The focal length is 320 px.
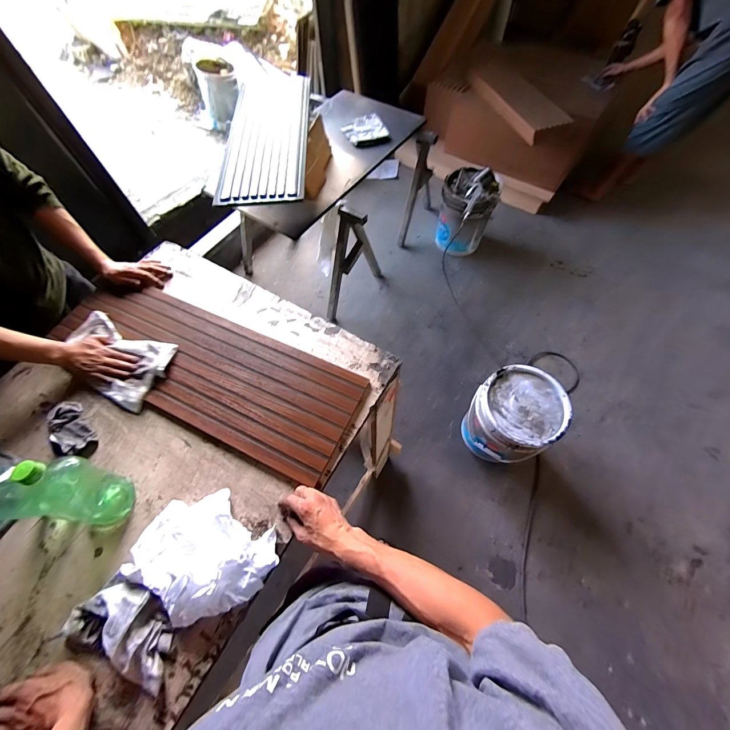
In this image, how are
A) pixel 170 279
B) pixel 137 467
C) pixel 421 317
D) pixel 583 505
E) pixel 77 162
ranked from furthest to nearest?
pixel 421 317 > pixel 583 505 > pixel 77 162 > pixel 170 279 > pixel 137 467

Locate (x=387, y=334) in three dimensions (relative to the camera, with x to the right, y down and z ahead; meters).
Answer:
(0.120, -0.162, 1.719)

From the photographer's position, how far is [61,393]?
2.362 feet

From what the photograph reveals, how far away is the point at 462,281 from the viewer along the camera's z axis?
1.883 meters

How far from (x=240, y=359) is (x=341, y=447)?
1.007ft

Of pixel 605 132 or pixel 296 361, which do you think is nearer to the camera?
pixel 296 361

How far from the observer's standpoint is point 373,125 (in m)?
1.563

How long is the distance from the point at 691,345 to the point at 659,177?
39.69 inches

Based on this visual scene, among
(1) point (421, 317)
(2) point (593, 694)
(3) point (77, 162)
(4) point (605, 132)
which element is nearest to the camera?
(2) point (593, 694)

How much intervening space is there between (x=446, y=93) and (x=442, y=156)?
34.0 centimetres

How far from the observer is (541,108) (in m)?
1.978

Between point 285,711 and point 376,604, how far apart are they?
258mm

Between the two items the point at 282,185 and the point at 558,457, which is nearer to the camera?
the point at 282,185

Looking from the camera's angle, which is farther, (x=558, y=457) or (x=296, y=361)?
(x=558, y=457)

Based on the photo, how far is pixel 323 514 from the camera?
530 mm

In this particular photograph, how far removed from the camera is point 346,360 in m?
0.741

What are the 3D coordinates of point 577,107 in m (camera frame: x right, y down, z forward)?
(1.317, -1.601, 2.009)

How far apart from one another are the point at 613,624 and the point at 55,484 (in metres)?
1.729

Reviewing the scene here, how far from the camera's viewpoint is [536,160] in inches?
75.40

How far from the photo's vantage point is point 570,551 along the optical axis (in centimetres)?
129.6

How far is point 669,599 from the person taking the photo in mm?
1219

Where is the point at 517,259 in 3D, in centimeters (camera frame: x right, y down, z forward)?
(93.4, -65.0, 198.6)

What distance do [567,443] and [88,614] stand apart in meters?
1.666
